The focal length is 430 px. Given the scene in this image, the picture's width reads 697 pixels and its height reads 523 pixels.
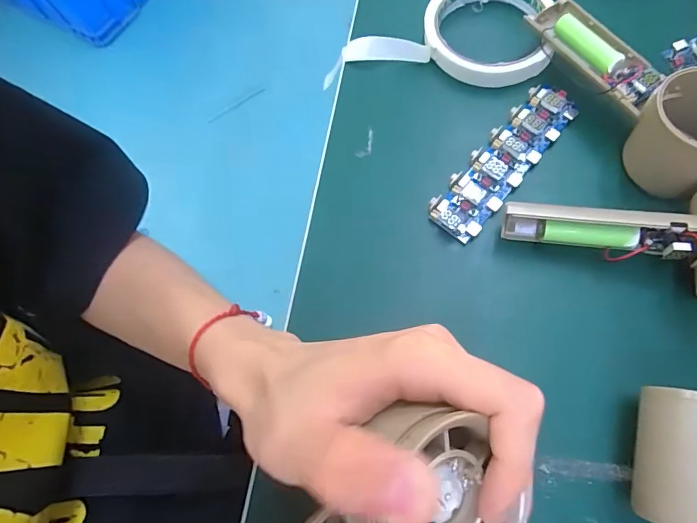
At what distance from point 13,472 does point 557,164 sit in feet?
1.223

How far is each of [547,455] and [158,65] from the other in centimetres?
156.0

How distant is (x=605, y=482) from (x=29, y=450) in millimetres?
316

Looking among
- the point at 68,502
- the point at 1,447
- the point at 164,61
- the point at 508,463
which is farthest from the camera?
the point at 164,61

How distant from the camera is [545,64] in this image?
28.0cm

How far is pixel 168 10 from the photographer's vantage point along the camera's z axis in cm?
133.2

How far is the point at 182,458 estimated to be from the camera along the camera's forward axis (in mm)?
325

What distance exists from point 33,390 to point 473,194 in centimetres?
28.2

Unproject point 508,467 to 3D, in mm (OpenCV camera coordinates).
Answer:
(54, 68, 138)

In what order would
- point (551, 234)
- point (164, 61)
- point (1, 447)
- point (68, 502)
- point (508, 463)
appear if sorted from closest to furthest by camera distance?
point (508, 463), point (551, 234), point (1, 447), point (68, 502), point (164, 61)

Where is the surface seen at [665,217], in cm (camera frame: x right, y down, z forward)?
(16.7, -2.3, 20.5)

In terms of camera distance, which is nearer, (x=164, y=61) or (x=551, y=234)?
(x=551, y=234)

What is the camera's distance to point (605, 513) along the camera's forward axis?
0.202 meters

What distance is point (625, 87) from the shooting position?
0.786 ft

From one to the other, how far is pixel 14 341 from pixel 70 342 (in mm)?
90

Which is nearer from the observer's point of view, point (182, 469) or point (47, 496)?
point (47, 496)

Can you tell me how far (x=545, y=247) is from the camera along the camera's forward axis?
0.818 ft

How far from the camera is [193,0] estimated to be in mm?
1419

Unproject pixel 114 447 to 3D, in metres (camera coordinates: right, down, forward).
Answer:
(-0.161, 0.132, 0.335)

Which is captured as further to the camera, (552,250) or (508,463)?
(552,250)

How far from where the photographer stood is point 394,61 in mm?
307

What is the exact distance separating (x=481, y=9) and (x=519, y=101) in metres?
0.095

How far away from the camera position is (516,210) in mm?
224
